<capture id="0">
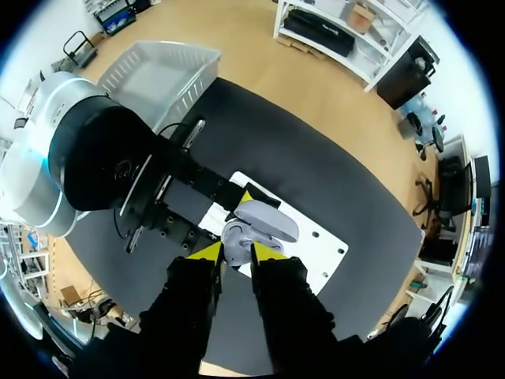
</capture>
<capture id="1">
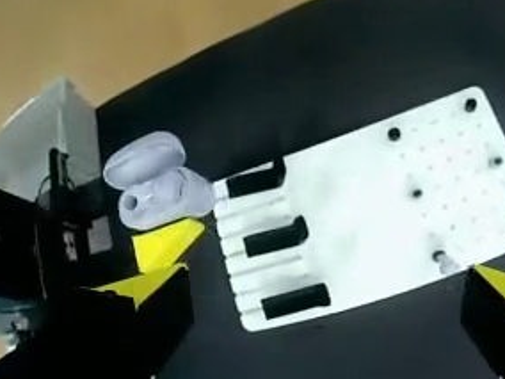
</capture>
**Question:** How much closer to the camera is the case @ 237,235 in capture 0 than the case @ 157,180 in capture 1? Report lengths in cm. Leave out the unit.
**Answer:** 7.9

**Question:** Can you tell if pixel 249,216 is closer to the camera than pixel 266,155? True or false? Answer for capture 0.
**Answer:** True.

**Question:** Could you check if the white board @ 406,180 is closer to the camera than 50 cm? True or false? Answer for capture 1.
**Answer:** True.

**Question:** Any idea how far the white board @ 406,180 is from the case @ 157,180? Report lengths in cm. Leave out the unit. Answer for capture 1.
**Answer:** 22.9

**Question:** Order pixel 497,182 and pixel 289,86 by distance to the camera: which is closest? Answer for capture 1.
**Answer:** pixel 497,182

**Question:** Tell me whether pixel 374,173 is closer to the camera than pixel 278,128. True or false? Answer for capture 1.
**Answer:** True.

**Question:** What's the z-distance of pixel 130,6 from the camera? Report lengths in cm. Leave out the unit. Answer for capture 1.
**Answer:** 170.6

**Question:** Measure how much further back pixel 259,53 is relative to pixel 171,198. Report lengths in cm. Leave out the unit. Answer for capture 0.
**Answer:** 91.7

